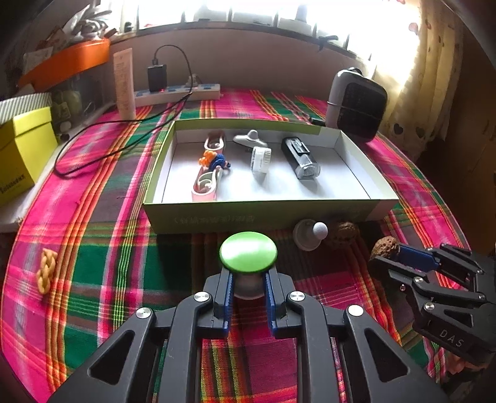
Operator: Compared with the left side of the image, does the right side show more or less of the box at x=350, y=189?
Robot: more
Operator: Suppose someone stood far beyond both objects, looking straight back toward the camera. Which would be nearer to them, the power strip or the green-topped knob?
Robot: the power strip
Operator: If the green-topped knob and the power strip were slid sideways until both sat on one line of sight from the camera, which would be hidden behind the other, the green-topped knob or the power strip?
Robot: the power strip
